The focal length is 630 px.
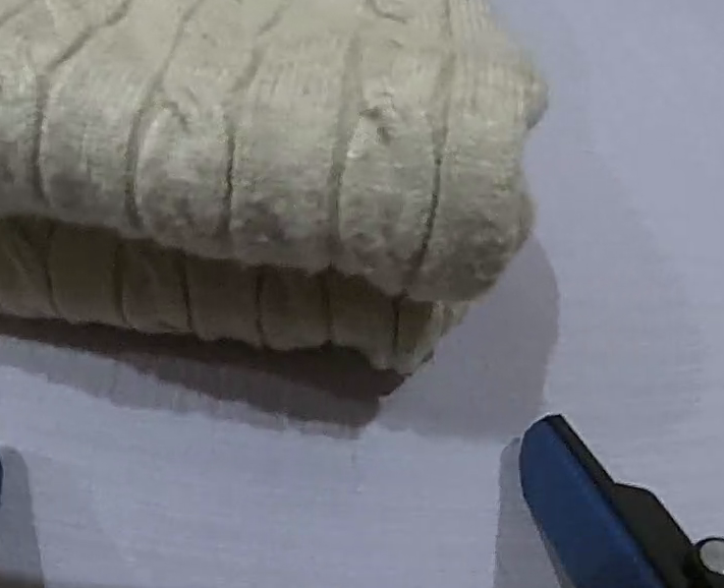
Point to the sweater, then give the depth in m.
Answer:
[84, 70], 0.076 m

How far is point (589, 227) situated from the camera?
0.472 ft

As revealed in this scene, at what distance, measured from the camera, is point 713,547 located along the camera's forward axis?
7.1 centimetres

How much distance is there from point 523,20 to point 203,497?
0.565 feet

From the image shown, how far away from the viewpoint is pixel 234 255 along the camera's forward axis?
8.6 centimetres

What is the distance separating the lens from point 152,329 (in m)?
0.108

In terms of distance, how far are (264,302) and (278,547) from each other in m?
0.042

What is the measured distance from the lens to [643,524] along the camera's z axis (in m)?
0.079

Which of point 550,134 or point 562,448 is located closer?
point 562,448

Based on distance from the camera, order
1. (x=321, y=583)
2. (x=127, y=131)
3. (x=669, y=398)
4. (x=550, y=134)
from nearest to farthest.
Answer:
(x=127, y=131)
(x=321, y=583)
(x=669, y=398)
(x=550, y=134)

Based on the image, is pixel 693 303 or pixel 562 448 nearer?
pixel 562 448

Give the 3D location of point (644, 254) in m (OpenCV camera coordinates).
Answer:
(0.070, -0.009, 0.142)

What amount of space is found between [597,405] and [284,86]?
0.284 feet

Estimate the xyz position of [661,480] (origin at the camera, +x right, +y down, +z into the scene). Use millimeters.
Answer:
(61, 38, 112)

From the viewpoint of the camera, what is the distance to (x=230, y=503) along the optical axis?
101 millimetres

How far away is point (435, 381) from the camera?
0.118 m

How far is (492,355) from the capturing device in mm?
122

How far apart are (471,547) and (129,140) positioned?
0.085 m
